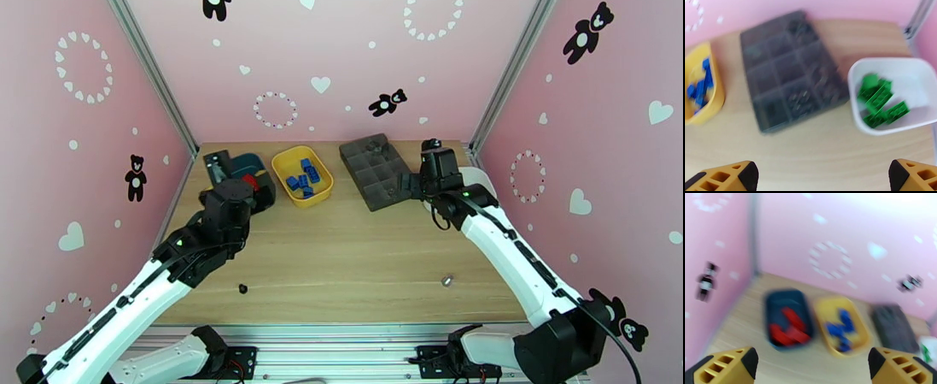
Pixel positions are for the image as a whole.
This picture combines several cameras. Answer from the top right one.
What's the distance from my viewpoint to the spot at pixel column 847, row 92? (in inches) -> about 11.7 in
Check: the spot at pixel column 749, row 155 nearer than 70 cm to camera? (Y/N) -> Y
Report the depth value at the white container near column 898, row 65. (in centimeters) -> about 33.4 cm
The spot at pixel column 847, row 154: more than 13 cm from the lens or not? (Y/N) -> Y
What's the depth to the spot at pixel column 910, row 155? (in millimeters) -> about 293 mm
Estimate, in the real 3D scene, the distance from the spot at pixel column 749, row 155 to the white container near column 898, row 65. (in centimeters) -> about 41.6 cm
